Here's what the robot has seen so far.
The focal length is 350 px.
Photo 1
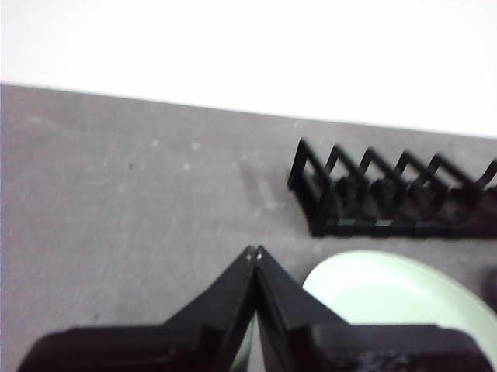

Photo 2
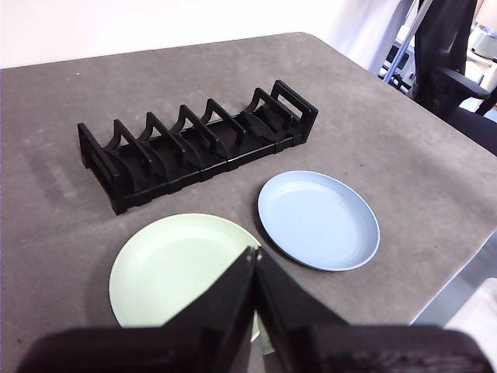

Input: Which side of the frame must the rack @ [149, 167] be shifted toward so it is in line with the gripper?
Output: Right.
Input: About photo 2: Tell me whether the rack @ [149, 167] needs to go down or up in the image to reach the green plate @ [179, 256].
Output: Down.
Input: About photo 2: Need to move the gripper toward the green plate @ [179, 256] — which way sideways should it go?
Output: Left.
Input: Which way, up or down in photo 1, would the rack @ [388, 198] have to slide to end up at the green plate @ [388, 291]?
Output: Down.
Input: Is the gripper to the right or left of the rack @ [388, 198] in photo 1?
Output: Left.
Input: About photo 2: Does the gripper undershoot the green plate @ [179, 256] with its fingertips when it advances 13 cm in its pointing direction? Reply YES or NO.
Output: YES.
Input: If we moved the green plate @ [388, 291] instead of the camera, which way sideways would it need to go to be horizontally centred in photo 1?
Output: Left.
